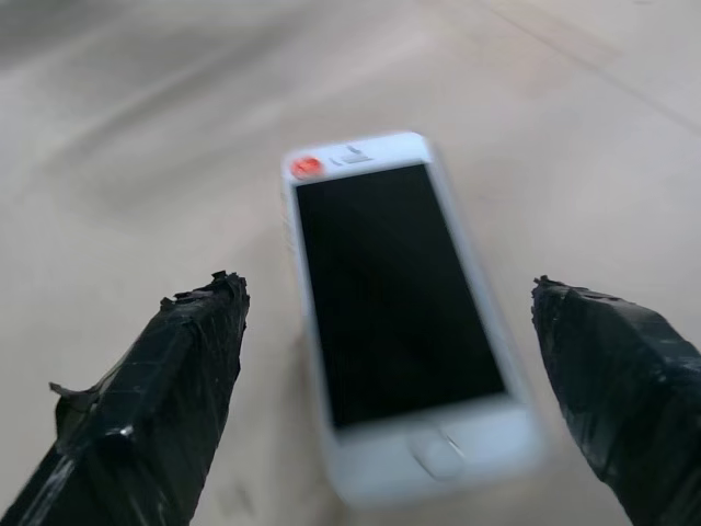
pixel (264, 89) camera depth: 184 mm
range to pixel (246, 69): 190 mm
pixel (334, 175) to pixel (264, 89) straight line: 62 mm
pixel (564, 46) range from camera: 188 mm
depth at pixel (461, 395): 112 mm
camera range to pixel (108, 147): 173 mm
